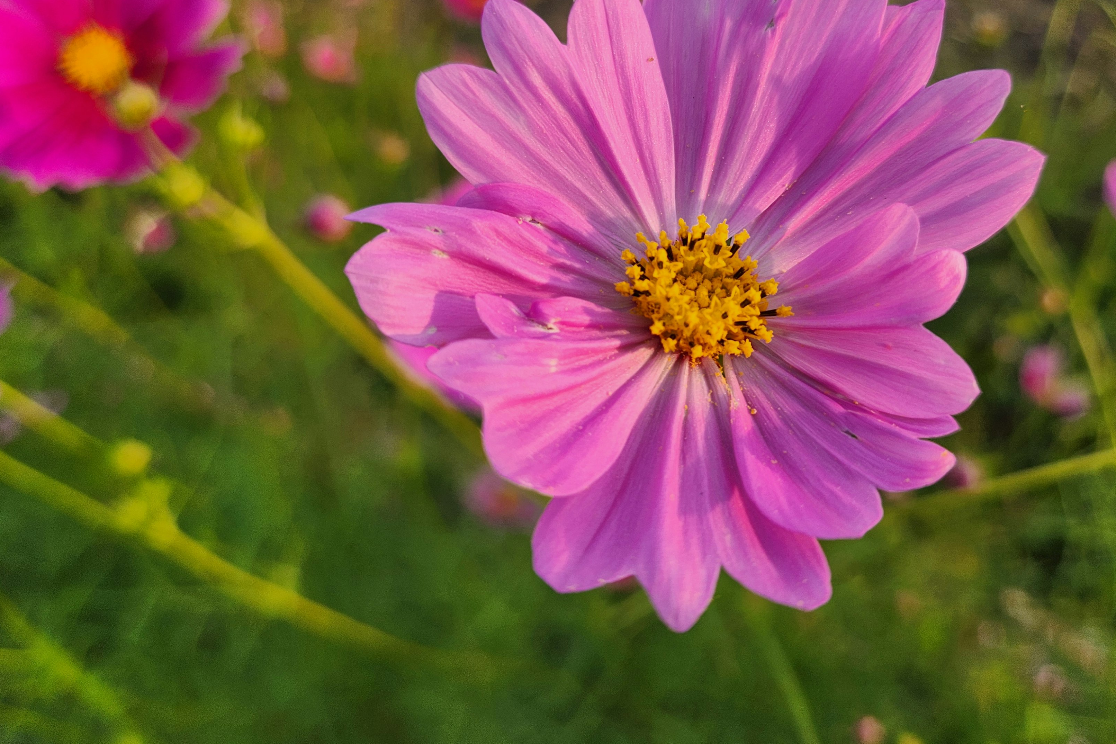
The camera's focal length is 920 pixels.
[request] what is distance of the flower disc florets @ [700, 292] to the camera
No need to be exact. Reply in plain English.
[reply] Somewhere near 9 centimeters.
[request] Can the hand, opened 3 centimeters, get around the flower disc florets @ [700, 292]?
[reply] yes
